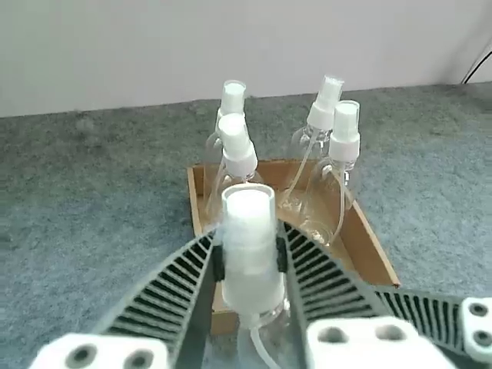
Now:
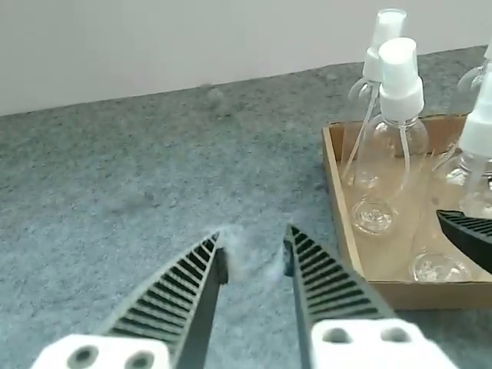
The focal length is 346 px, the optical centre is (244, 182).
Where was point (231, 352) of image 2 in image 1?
hidden
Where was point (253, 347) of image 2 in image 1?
hidden
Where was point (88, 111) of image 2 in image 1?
out of view
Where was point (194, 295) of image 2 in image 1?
on the gripper
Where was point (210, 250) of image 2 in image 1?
on the gripper
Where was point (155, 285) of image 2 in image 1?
on the gripper
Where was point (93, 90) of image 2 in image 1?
out of view
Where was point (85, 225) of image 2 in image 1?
out of view
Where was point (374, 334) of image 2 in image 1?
on the gripper
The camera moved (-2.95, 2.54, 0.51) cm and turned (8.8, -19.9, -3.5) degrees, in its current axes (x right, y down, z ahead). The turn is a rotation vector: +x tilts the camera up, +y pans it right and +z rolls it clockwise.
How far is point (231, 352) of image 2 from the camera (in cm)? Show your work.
Same point in image 1: hidden, so can't triangulate
Depth ~ 22.0 cm
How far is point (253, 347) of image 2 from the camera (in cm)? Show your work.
Same point in image 1: hidden, so can't triangulate
Depth ~ 22.0 cm
